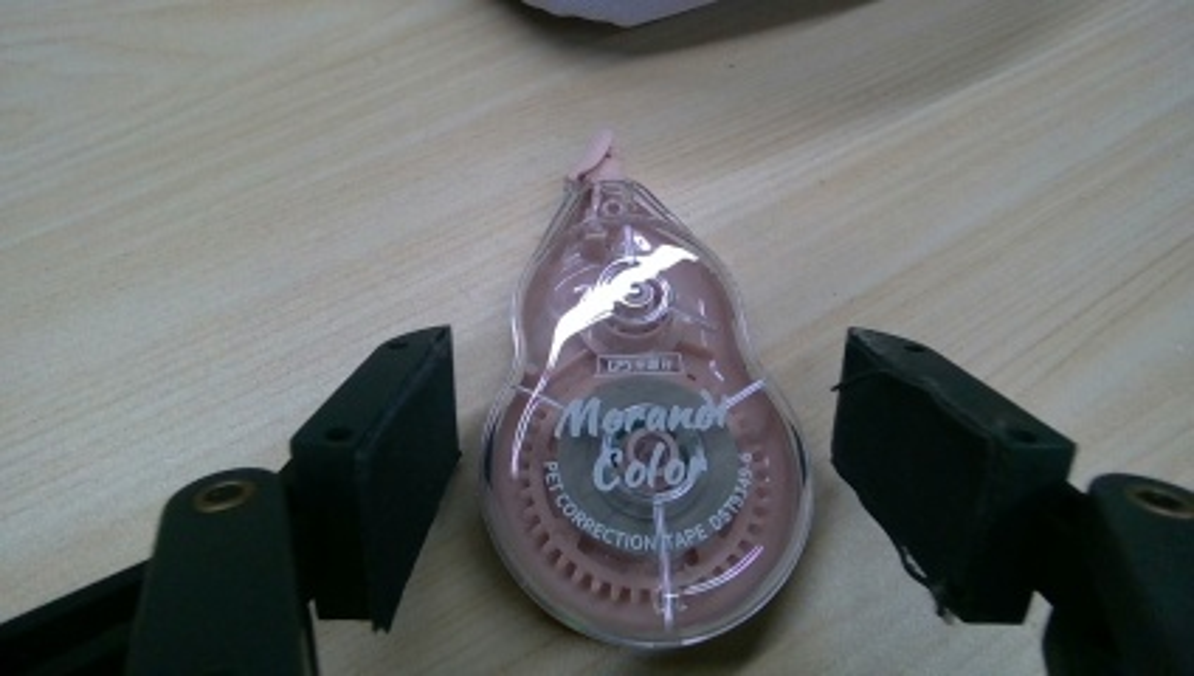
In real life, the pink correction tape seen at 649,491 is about 6.7 centimeters long.
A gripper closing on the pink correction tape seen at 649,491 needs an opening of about 4.4 centimeters.
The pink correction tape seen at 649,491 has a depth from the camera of 8.6 centimeters.
